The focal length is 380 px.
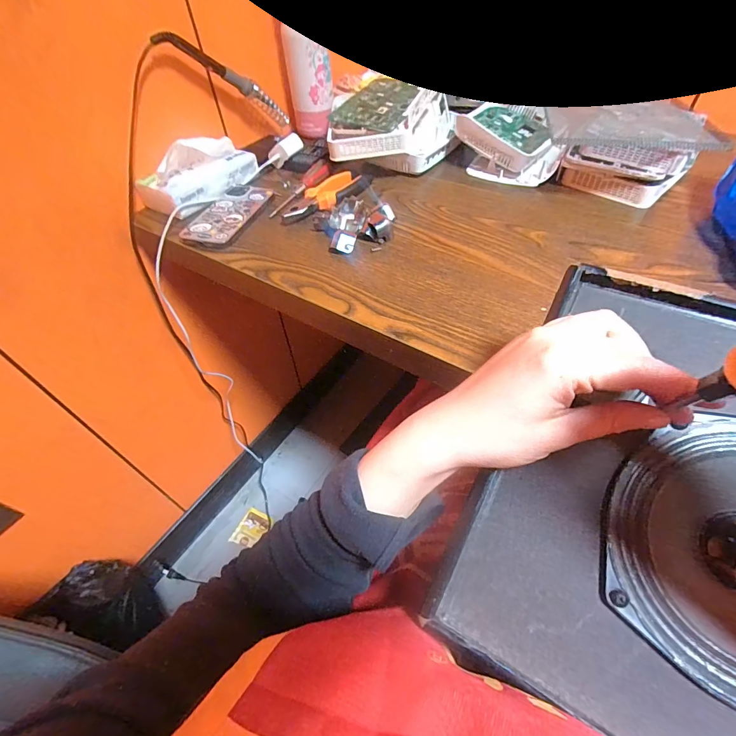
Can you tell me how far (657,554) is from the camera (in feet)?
0.634

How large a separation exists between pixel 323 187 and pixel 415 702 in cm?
52.4

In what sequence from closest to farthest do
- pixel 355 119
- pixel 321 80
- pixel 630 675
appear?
1. pixel 630 675
2. pixel 355 119
3. pixel 321 80

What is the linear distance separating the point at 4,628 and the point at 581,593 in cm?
70.6

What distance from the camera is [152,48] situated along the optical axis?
1.438ft

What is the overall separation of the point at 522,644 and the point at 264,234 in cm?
46.5

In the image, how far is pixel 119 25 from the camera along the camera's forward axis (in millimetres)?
422

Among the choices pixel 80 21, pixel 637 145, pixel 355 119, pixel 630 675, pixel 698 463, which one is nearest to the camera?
pixel 630 675

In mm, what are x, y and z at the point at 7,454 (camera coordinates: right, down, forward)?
(-514, 124, 542)

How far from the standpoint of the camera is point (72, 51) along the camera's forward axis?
399mm

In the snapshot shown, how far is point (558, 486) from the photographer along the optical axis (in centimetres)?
21.2

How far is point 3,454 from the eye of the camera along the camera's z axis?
1.768 feet

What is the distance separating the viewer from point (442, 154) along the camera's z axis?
572 mm

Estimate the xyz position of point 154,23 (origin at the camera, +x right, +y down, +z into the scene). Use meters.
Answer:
(-0.251, -0.404, 0.445)

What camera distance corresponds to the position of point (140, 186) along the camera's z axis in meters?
0.482

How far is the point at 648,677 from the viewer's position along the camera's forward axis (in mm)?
177

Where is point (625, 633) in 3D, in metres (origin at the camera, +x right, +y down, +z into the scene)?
(0.125, 0.129, 0.184)

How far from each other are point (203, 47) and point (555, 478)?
2.096 feet

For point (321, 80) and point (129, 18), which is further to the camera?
point (321, 80)

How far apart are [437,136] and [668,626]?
609 mm

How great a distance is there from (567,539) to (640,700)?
71 mm

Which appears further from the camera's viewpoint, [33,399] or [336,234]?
[33,399]

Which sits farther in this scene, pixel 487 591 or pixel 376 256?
pixel 376 256
